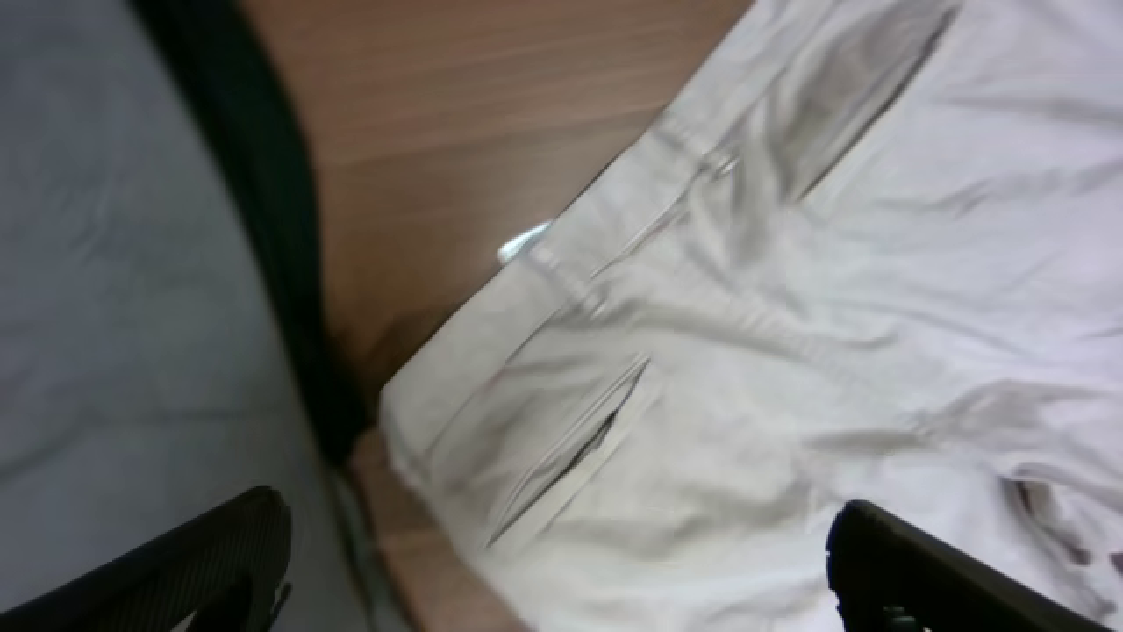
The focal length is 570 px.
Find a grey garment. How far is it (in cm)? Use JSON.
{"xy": [153, 422], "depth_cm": 28.1}
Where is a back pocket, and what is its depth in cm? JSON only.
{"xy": [532, 436], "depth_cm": 33.7}
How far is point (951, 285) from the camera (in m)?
0.36
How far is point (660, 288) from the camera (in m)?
0.34
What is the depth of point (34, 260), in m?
0.27
